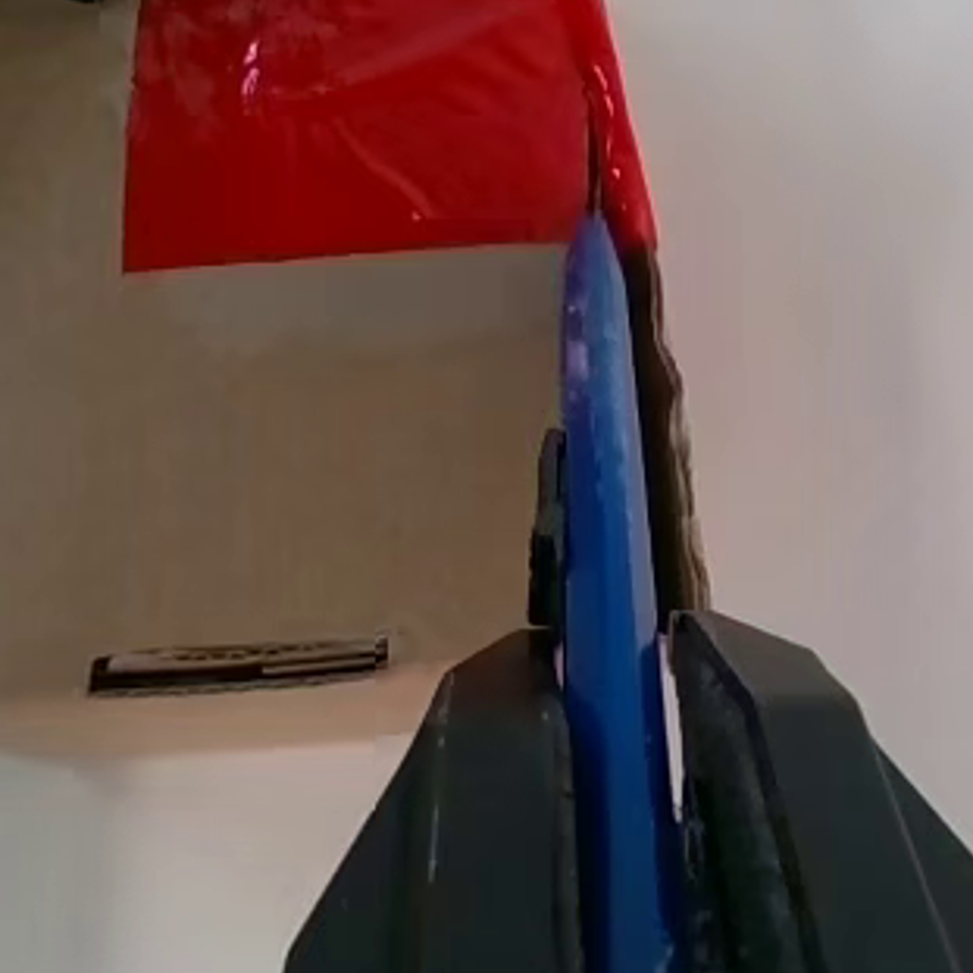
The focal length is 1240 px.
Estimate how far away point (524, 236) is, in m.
0.141
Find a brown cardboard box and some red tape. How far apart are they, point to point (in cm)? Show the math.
Brown cardboard box: pixel (189, 480), depth ≈ 13.6 cm
Red tape: pixel (405, 92), depth ≈ 14.8 cm
Offset across the image ≈ 5.2 cm
Depth offset = 14.8 − 13.6 = 1.2 cm
Distance = √(offset across the image² + depth offset²) = √(5.2² + 1.2²) = 5.3 cm
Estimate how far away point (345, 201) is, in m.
0.144
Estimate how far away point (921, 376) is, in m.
0.208
